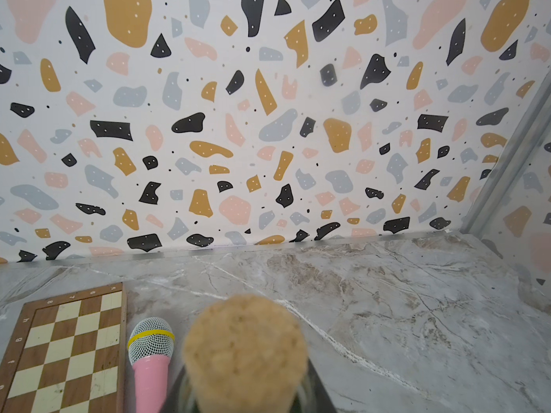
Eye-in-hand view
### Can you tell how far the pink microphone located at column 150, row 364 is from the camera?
around 25.8cm

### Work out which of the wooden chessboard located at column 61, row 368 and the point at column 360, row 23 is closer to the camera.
the wooden chessboard located at column 61, row 368

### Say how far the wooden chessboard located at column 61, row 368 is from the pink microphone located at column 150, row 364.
around 9.7cm

